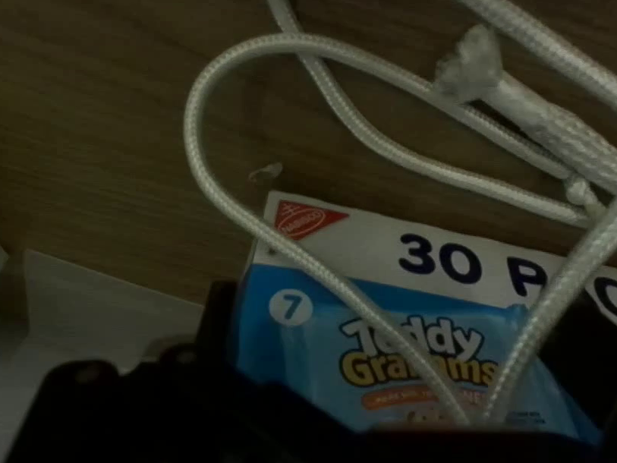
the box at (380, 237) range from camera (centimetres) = 20.6
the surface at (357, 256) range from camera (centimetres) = 19.6
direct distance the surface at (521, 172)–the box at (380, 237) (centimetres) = 6.4
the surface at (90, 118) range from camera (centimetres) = 23.4
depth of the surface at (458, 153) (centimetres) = 22.0
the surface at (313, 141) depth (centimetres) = 22.6
